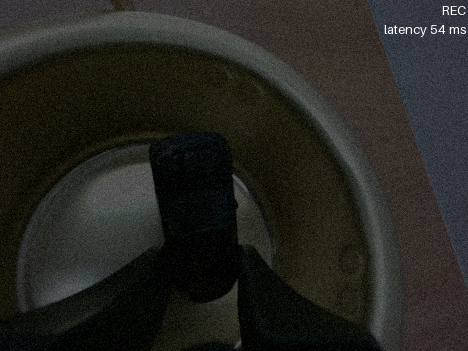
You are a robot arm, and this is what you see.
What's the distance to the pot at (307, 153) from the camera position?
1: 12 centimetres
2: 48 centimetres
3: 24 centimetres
1: 12 centimetres
